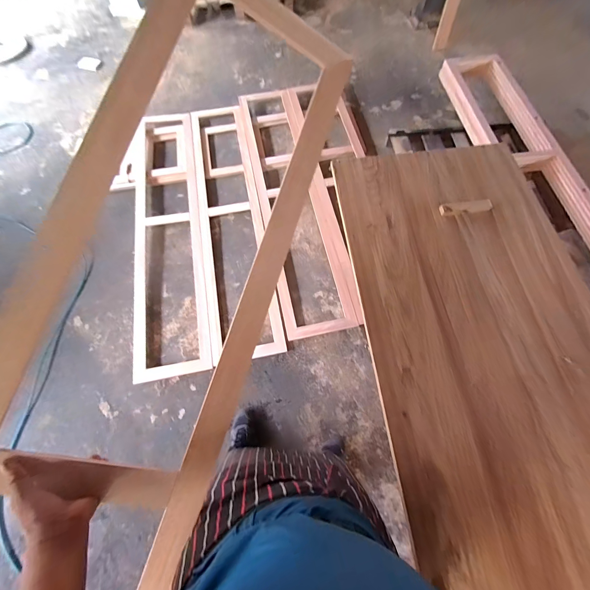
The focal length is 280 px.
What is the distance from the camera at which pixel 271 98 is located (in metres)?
2.20

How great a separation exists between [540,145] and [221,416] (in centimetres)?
227.8

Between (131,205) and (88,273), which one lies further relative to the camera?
(131,205)

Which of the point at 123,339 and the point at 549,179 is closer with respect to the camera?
the point at 123,339

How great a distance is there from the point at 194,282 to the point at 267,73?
74.15 inches

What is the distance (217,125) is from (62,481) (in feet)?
7.35

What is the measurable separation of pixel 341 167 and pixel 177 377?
1.23 metres

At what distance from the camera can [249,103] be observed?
79.07 inches

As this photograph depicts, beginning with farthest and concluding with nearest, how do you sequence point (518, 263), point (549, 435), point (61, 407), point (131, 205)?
point (131, 205), point (61, 407), point (518, 263), point (549, 435)

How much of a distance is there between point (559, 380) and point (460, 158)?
23.30 inches

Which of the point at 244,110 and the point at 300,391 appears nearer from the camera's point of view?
the point at 300,391

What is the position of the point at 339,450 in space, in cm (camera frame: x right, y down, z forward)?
(20.1, 69.9, 123.9)

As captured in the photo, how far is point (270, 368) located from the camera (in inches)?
55.72

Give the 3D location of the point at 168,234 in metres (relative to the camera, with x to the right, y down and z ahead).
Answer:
(-0.782, -0.372, 1.704)

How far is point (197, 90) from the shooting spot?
7.246 ft

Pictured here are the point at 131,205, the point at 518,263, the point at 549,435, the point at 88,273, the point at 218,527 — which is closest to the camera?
the point at 218,527

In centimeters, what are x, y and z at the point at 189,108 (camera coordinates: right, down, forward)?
(-83.8, -147.9, 218.6)

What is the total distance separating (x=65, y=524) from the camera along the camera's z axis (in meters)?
0.37

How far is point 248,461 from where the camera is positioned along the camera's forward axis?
732 millimetres

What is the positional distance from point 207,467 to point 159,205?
1.72 m

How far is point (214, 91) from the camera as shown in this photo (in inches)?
87.19

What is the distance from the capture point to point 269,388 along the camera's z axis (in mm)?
1376

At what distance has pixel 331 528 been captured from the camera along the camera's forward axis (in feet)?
1.03
